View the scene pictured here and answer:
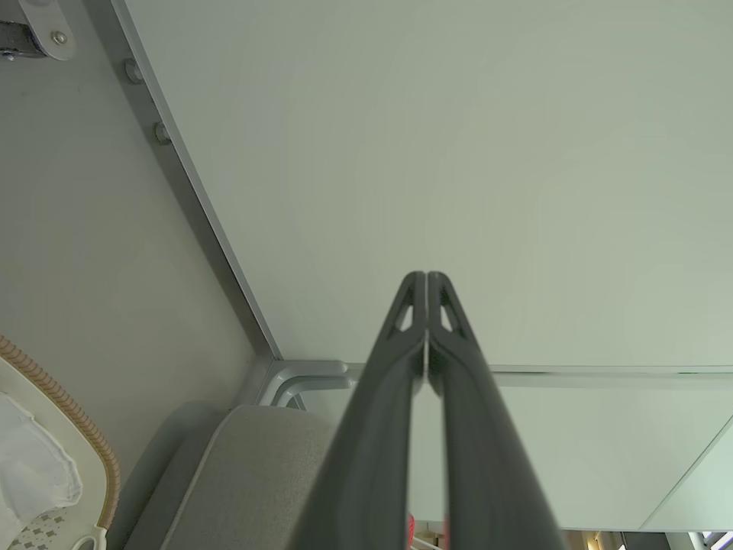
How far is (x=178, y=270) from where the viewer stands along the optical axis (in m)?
0.740

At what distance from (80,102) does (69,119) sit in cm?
3.2

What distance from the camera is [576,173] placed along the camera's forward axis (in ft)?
1.708

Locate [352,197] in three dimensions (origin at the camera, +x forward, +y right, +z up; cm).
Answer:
(63.4, -2.1, 13.3)

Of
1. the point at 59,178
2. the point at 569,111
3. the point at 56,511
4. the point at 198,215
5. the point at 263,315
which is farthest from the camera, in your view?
the point at 263,315

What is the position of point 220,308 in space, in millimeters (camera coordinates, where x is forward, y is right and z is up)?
(868, -318, -73)

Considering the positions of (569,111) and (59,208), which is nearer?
(569,111)

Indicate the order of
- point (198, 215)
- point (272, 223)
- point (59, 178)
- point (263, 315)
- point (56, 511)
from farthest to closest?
point (263, 315) > point (198, 215) > point (272, 223) > point (59, 178) > point (56, 511)

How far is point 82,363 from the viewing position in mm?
558

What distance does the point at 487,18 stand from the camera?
42.9cm

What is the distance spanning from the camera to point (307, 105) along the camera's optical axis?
1.802 ft

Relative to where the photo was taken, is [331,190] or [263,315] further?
[263,315]

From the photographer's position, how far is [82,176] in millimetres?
553

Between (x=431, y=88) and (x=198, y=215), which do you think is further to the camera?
(x=198, y=215)

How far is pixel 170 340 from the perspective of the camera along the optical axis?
0.720 meters

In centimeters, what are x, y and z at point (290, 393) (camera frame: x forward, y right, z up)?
(100.9, -19.2, -30.6)

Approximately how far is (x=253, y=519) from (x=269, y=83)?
61.6cm

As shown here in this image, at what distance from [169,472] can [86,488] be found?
240 millimetres

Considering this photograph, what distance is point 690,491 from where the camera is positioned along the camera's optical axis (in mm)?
1053

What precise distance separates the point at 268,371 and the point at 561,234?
746 millimetres

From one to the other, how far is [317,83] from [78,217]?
14.97 inches

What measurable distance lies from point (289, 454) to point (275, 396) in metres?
0.391

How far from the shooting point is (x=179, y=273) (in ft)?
2.440
